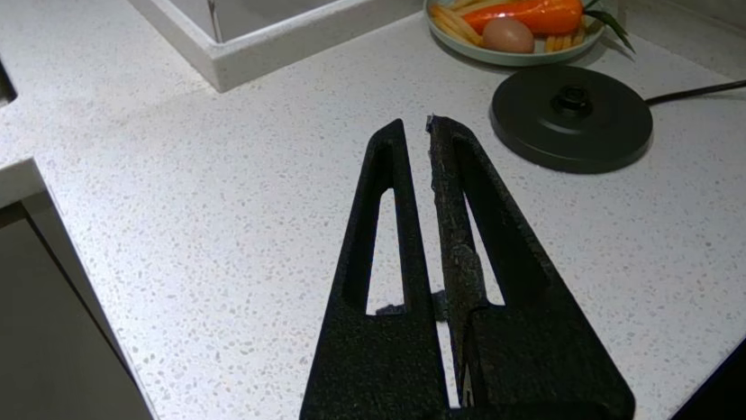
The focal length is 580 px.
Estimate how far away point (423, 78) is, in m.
0.584
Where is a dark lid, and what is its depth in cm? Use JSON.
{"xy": [568, 115], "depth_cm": 50.4}
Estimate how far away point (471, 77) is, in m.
0.584
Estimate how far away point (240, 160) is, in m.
0.500
